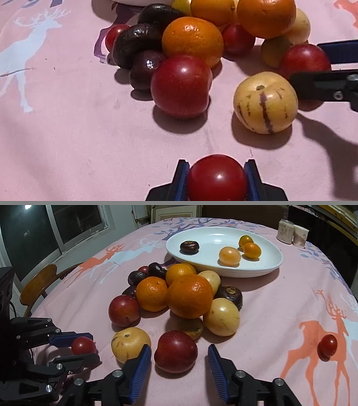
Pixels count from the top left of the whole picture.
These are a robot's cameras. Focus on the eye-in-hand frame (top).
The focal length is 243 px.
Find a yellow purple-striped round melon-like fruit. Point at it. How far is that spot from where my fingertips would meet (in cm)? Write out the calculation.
Where the fingertips would meet: at (215, 171), depth ≈ 13.1 cm
Yellow purple-striped round melon-like fruit: at (265, 103), depth ≈ 13.3 cm
Forward = object depth − fingertip depth = 13.3 − 13.1 = 0.2 cm
Right of the fingertips ≈ 2.8 cm
Down from the fingertips ≈ -3.8 cm
Distance = √(forward² + right² + down²) = √(0.2² + 2.8² + (-3.8)²) = 4.7 cm
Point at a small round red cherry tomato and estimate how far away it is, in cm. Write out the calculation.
Pixel: (217, 184)
Opposite edges: (187, 184), (247, 184)
Size in the image = 247 − 187 = 60 px
True size ≈ 2.6 cm
Distance from the camera = focal length × true size ÷ size in the image = 243 × 2.6 ÷ 60 = 10.5 cm
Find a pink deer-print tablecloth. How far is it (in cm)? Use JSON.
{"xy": [61, 124], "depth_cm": 15.4}
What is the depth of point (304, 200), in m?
0.121
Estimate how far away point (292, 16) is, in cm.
16.7
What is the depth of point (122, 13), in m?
0.256
